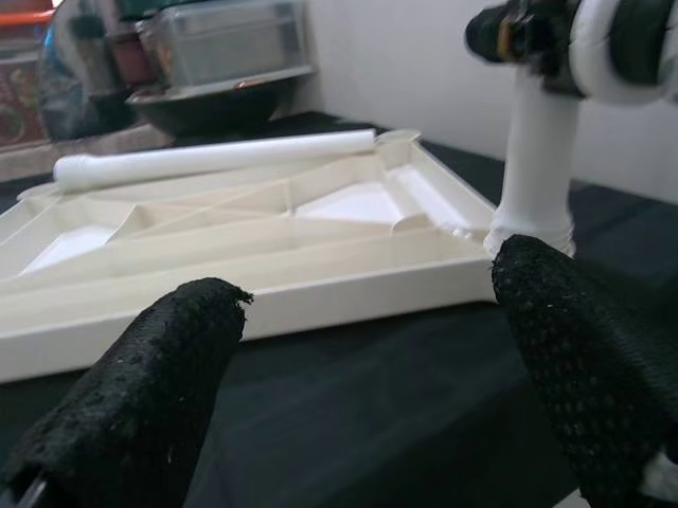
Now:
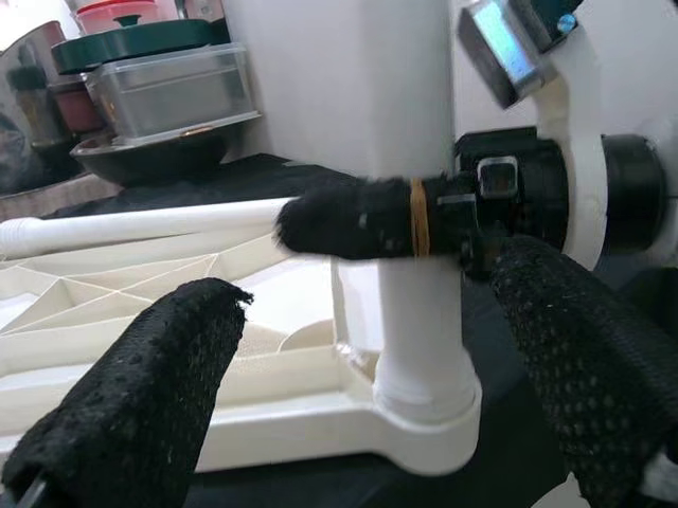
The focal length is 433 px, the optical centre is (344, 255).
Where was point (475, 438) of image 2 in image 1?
hidden
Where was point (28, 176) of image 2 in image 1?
[85, 124]
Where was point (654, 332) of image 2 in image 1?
on the gripper
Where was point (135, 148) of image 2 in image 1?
[189, 98]
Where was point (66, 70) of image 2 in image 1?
[126, 15]
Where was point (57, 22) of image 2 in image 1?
out of view
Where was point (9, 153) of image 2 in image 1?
[67, 101]
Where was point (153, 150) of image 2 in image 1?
[207, 101]
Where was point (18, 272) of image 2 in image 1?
[92, 203]
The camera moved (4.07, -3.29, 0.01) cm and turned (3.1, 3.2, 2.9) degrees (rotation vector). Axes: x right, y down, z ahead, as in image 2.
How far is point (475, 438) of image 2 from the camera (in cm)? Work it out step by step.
In image 1: hidden, so can't triangulate
Depth ~ 20.7 cm
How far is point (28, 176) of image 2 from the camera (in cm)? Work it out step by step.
In image 1: (85, 124)
Lens distortion: small
Without the rotation = (85, 124) rotated by (-3.1, -3.2, -2.9) degrees = (49, 159)
Disparity in x = 49 - 28 = 21 px
Pixels from centre = 49 - 344 = -295 px
Depth = (focal length * move right - pixels from centre * move ahead) / disparity = (433 * 4.07 - (-295) * 0.01) / 21 = (1762.31 - (-2.95)) / 21 = 1765.26 / 21 = 84.1 cm
